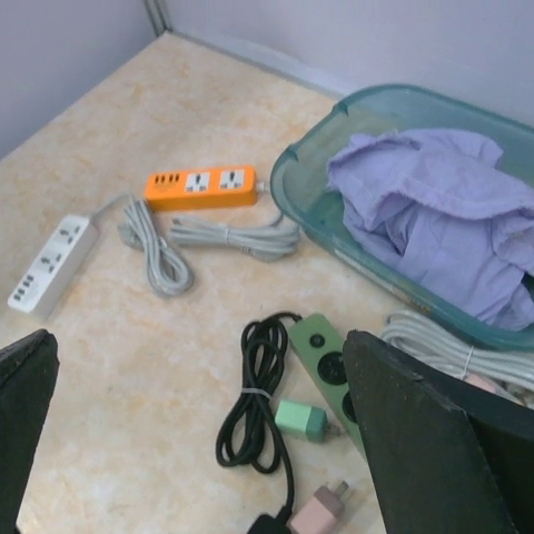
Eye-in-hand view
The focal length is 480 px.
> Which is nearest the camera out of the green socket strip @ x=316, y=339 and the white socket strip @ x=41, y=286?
The green socket strip
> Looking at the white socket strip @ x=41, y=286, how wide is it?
5.8 cm
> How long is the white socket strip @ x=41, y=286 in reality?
15.5 cm
